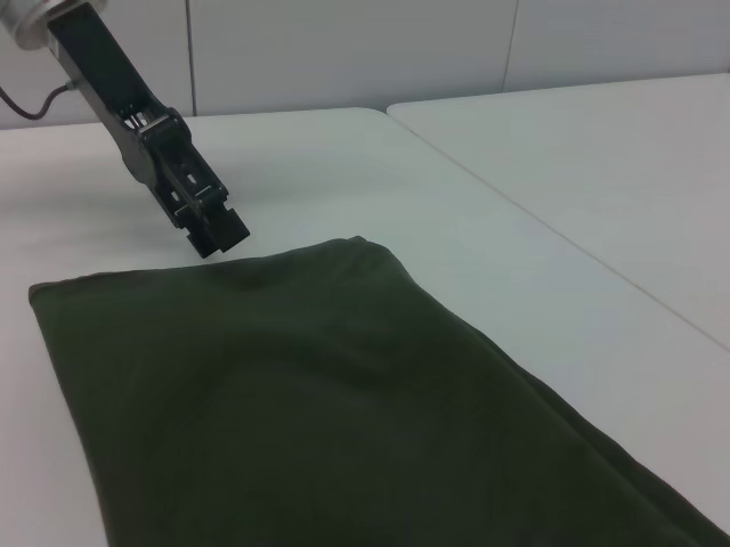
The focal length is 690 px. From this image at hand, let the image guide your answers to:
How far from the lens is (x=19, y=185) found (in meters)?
0.552

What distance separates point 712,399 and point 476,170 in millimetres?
330

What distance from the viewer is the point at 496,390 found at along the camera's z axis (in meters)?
0.365

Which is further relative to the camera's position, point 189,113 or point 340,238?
point 189,113

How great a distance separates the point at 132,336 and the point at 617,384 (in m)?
0.266

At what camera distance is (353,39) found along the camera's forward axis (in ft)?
2.490

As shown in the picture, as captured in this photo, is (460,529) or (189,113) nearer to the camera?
(460,529)

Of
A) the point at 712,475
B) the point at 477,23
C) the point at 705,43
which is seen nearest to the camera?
the point at 712,475

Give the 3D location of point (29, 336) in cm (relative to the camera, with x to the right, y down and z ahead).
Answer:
(-19.2, 3.4, 39.1)

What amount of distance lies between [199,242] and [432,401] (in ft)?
0.658

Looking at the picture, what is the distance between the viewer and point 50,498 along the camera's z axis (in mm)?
297

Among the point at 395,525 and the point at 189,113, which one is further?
the point at 189,113

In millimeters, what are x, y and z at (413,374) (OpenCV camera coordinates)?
(22, 53, 371)

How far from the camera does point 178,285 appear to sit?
43.2 cm

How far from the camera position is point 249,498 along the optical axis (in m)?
0.293

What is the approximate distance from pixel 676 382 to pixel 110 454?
0.971ft

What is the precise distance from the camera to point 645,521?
0.975 feet

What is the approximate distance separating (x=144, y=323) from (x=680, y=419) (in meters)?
0.292

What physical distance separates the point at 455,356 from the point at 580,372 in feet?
0.231

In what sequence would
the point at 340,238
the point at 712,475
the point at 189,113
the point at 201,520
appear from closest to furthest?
the point at 201,520, the point at 712,475, the point at 340,238, the point at 189,113

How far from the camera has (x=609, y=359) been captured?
0.402 m

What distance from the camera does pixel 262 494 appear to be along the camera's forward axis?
296 millimetres

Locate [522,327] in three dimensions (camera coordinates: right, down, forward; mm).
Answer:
(93, 32, 426)
